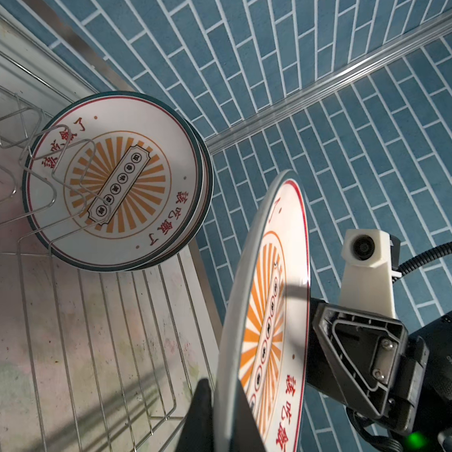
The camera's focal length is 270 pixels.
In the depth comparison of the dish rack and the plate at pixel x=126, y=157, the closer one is the dish rack.
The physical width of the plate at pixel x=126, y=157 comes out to 179 millimetres.
